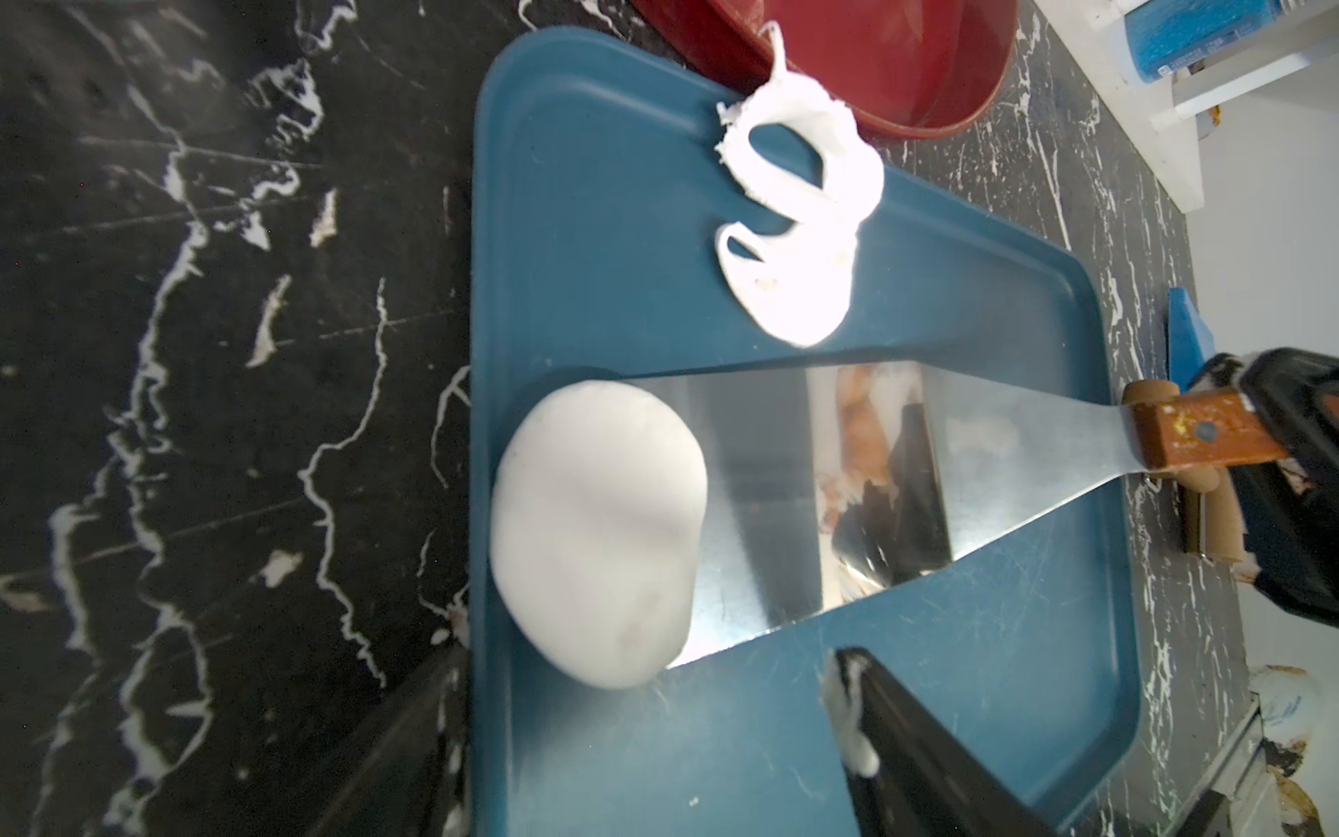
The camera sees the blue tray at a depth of thirteen centimetres.
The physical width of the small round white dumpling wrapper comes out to five centimetres.
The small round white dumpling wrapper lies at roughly twelve centimetres from the camera.
